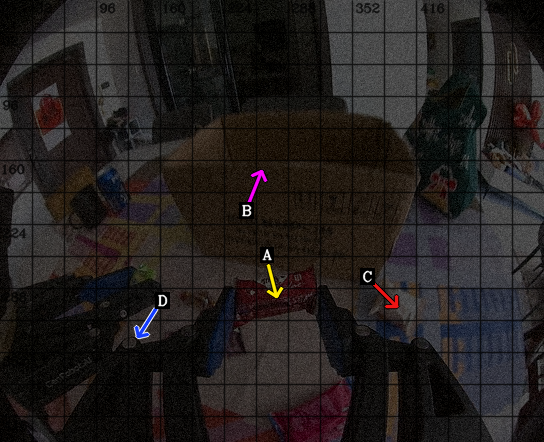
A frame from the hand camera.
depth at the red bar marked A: 108 mm
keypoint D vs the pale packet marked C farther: keypoint D
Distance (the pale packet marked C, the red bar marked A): 149 mm
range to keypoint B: 152 mm
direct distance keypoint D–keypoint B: 254 mm
